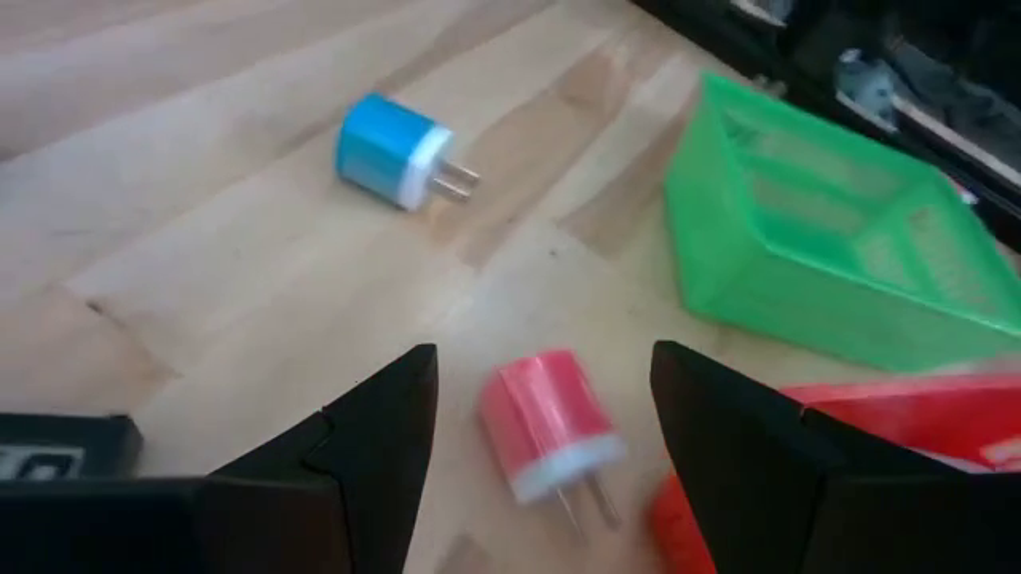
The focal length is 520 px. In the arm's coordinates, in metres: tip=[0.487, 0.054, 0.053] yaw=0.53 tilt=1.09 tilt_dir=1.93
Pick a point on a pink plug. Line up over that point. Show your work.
Pink plug: pixel (554, 437)
Where the gripper would land: (490, 464)
Offset right in the image ≈ 0.013 m
Offset up in the image ≈ 0.002 m
Image right, in the arm's axes = (cos(yaw), sin(yaw)) = (cos(0.53), sin(0.53)) = (0.863, 0.506)
Image up, in the arm's axes = (-sin(yaw), cos(yaw)) = (-0.506, 0.863)
Move = offset right × image right + offset up × image up = 0.013 × (0.863, 0.506) + 0.002 × (-0.506, 0.863) = (0.010, 0.008) m
New position = tip + move = (0.487, 0.054) + (0.010, 0.008) = (0.497, 0.062) m
Distance to move = √(0.010² + 0.008²) = 0.013 m
Already lined up (within 0.02 m)? 0.013 < 0.02, so yes
